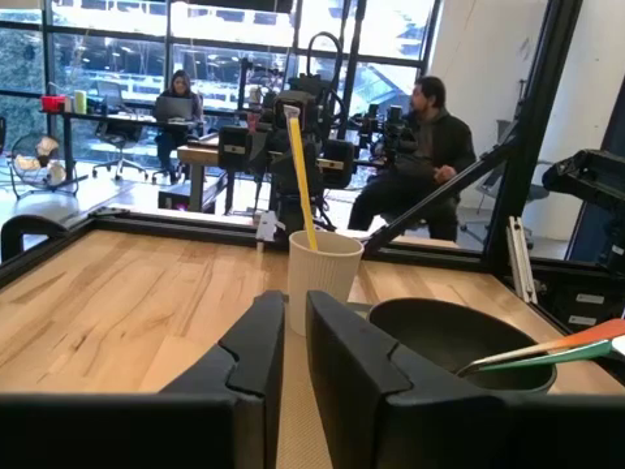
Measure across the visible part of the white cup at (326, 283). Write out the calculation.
Real span ≈ 7.2 cm
Edges: (287, 282), (351, 285)
Span in pixels = √((351 - 287)² + (285 - 282)²) = 64 px
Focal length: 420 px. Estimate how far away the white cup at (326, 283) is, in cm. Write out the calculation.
Distance from the camera = focal length · real span / span in pixels = 420 · 7.2 / 64 = 47.2 cm
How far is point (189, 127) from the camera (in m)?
3.707
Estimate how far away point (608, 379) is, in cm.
45.8
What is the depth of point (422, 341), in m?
0.416
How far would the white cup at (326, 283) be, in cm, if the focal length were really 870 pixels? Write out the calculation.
Distance from the camera = focal length · real span / span in pixels = 870 · 7.2 / 64 = 97.9 cm
